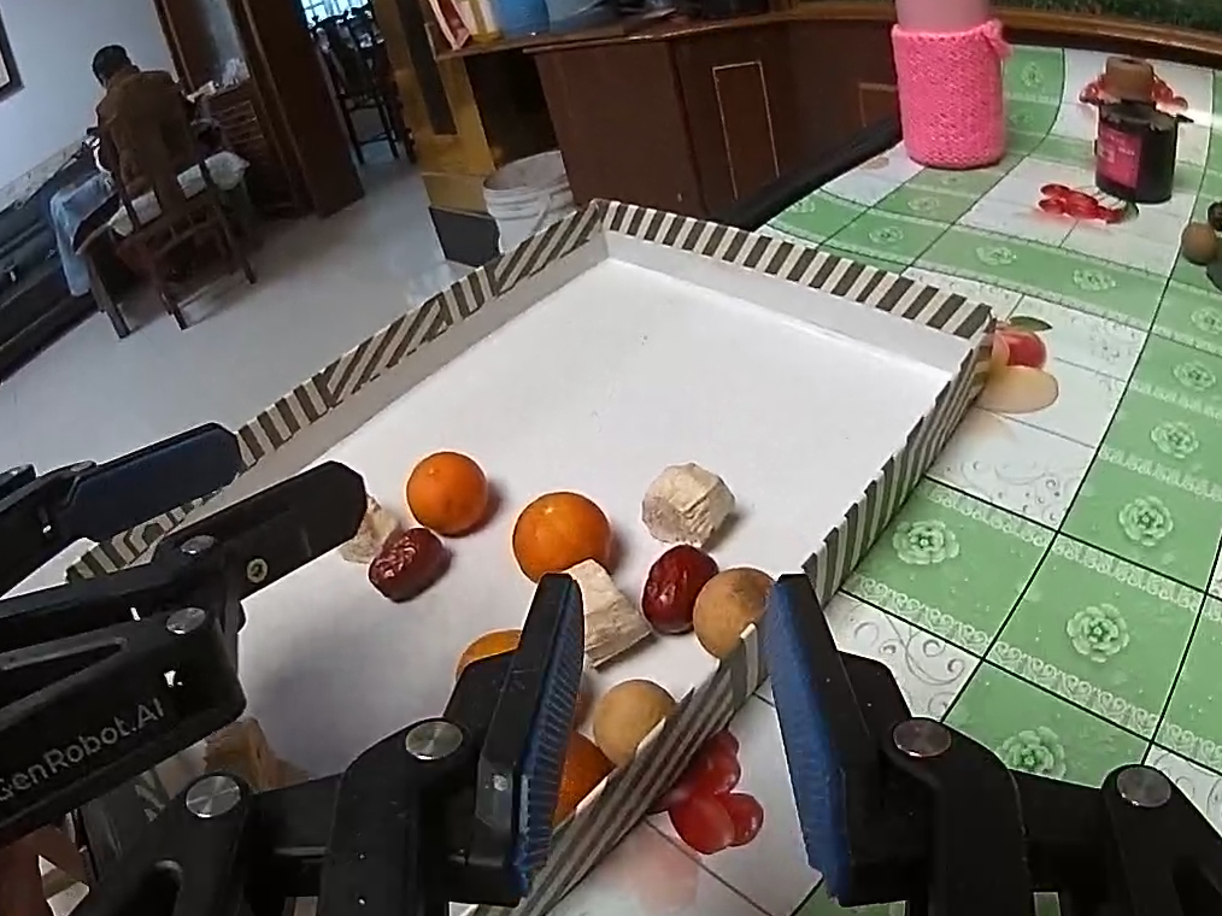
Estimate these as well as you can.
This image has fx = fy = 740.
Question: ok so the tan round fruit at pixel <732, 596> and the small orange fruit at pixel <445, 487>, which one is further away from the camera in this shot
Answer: the small orange fruit

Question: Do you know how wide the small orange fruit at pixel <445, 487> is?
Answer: 30 millimeters

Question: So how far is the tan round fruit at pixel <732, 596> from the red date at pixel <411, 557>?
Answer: 115 millimeters

